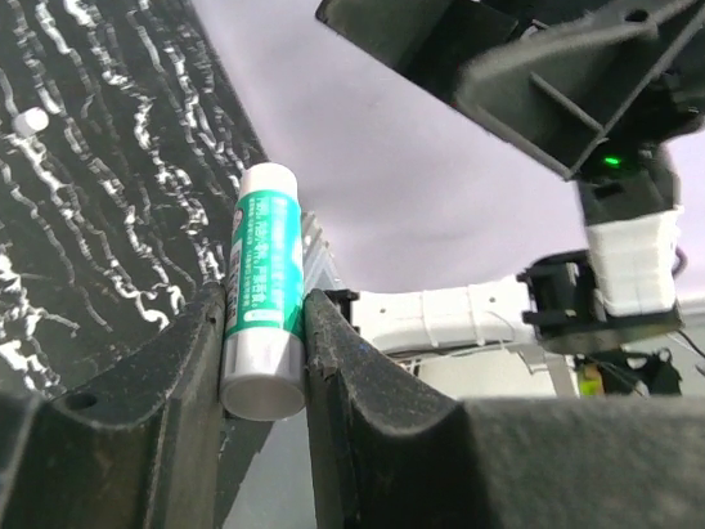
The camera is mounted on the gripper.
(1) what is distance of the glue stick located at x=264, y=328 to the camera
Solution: ~12.2 cm
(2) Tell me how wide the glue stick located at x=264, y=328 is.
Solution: ~1.8 cm
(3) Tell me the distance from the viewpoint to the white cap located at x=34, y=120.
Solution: ~50.1 cm
